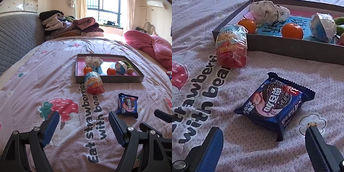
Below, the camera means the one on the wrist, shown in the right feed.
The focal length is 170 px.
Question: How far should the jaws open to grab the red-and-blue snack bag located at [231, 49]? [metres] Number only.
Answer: 0.05

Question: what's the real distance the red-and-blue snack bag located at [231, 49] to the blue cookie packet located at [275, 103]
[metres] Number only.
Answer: 0.11

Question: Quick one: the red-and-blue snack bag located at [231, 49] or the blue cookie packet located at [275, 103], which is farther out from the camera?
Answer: red-and-blue snack bag

